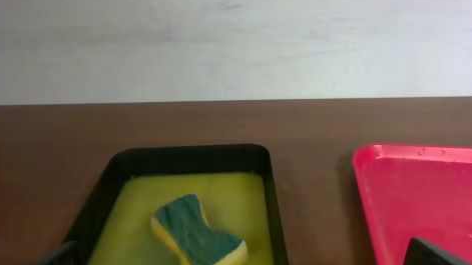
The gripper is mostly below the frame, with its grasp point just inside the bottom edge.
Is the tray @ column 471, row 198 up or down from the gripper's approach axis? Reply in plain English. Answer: In gripper coordinates, the vertical direction toward the tray @ column 471, row 198 is down.
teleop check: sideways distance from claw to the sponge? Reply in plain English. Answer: Relative to the jaws, the side-to-side position of the sponge is 3.0 cm to the left.
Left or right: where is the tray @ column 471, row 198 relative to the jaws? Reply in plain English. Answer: To line up with the tray @ column 471, row 198, the gripper must shift right.
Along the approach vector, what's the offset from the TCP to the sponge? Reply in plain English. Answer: The along-axis distance from the fingertips to the sponge works out to 13.5 cm.
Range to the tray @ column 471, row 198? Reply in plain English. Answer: The distance from the camera to the tray @ column 471, row 198 is 36.3 cm.
